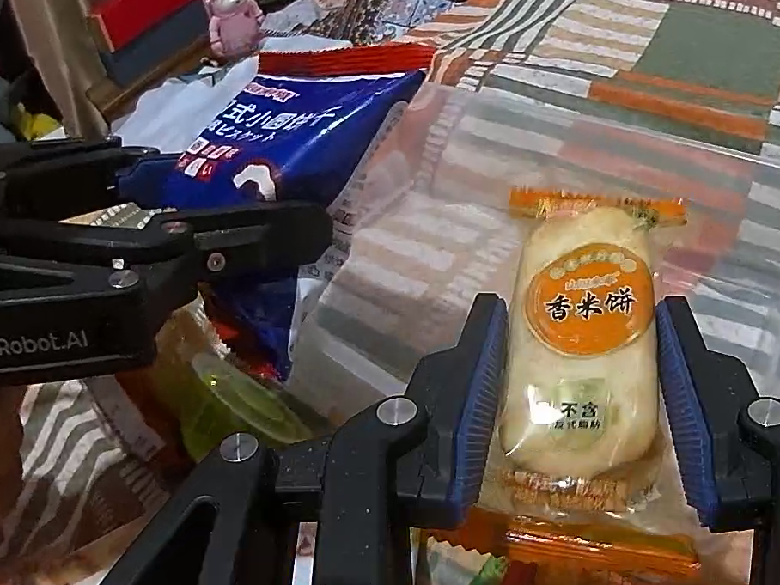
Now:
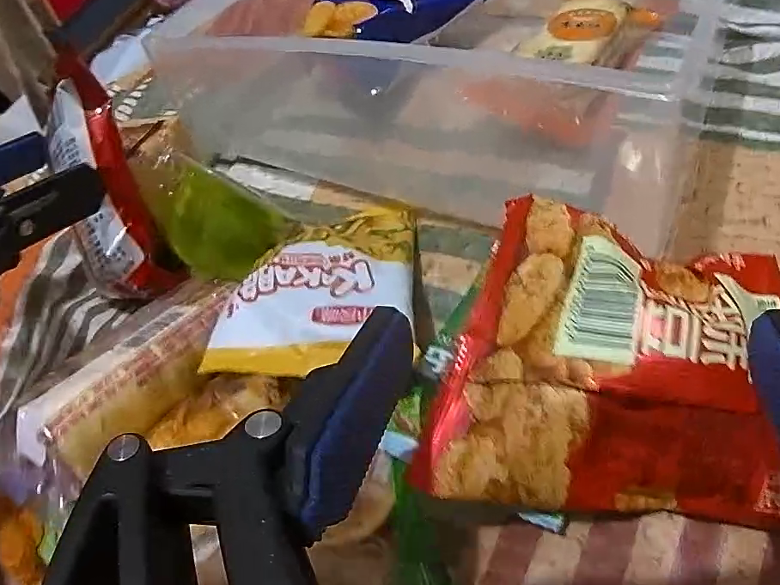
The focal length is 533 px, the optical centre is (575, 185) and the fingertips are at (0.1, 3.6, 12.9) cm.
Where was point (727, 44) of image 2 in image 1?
out of view
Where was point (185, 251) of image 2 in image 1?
[195, 451]
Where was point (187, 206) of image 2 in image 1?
[204, 416]
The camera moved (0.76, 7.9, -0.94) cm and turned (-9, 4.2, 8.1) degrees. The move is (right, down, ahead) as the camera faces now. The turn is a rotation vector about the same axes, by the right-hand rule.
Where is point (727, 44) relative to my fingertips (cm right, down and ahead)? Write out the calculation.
In image 1: out of view, so can't triangulate
Depth by eye ≈ 26.8 cm
Right of the camera ≈ 8.1 cm
Down from the camera ≈ -7.5 cm
Offset = (right, down, depth) − fingertips = (8.1, -7.5, 26.8) − (0.1, 3.6, 12.9) = (8.0, -11.1, 13.9) cm
If I closed now, would that point be between the fingertips? no
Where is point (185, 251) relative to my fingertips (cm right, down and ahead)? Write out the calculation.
In image 1: (195, 451)
Lens distortion: too large to triangulate
Depth by eye ≈ 17.0 cm
Right of the camera ≈ -15.7 cm
Down from the camera ≈ 2.6 cm
Offset = (right, down, depth) − fingertips = (-15.7, 2.6, 17.0) − (0.1, 3.6, 12.9) = (-15.8, -1.0, 4.1) cm
If I closed now, would that point be between the fingertips? no
